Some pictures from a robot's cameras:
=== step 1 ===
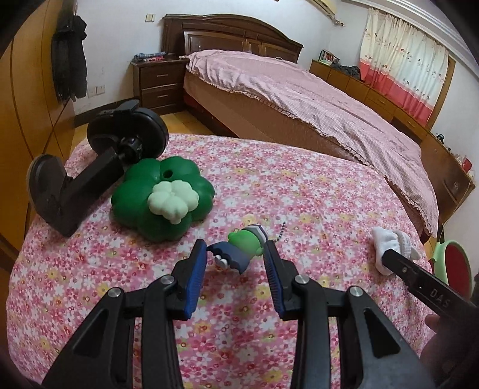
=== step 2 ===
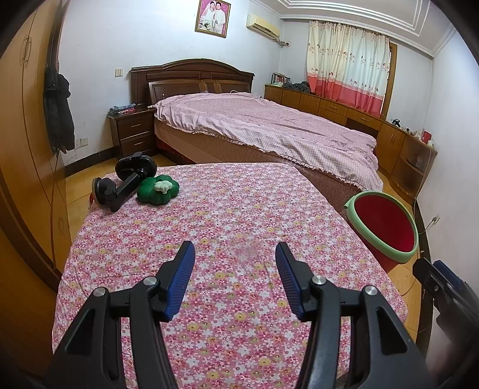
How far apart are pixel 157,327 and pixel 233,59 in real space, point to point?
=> About 314.0 cm.
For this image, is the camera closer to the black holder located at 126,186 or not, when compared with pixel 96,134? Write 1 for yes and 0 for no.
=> 1
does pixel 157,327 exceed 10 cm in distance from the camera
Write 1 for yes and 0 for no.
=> 0
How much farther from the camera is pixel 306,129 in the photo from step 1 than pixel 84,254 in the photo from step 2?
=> 48.7 cm.
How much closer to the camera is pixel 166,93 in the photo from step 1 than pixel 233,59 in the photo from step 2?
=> 100.1 cm.
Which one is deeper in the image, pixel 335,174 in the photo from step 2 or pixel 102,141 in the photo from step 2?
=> Pixel 102,141 in the photo from step 2.
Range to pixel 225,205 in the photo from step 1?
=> About 17.8 cm.
